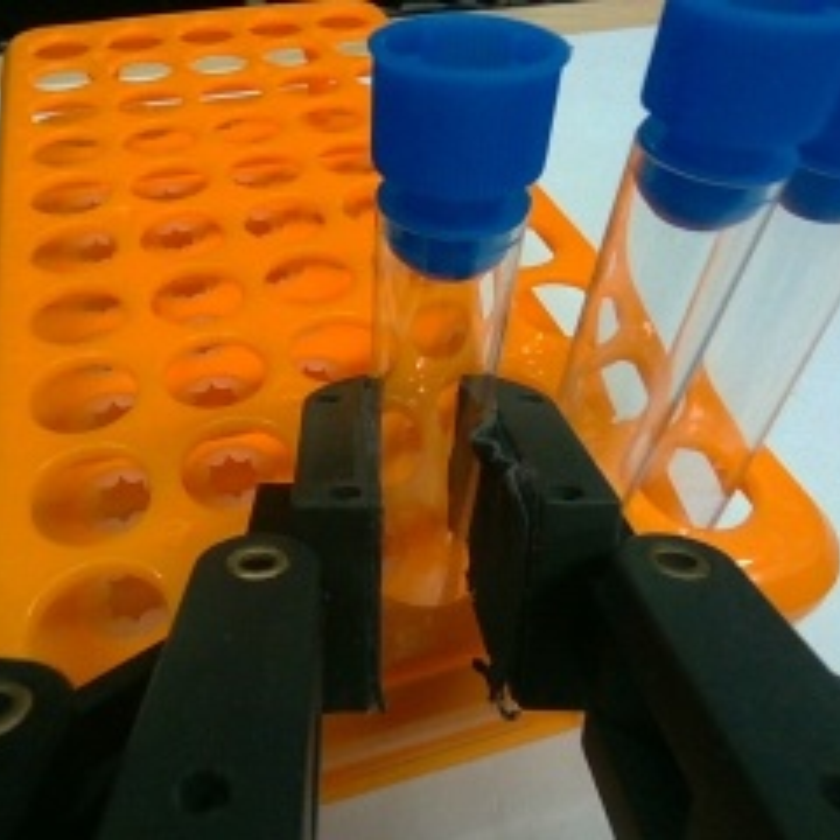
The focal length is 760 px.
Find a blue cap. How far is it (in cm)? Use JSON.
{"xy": [477, 89], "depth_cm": 5.6}
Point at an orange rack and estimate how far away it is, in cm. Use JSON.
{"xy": [183, 218], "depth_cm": 17.0}
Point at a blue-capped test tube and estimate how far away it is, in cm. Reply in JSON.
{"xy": [750, 61], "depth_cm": 5.4}
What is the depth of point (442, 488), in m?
0.087
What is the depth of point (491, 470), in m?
0.082
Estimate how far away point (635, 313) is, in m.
0.083
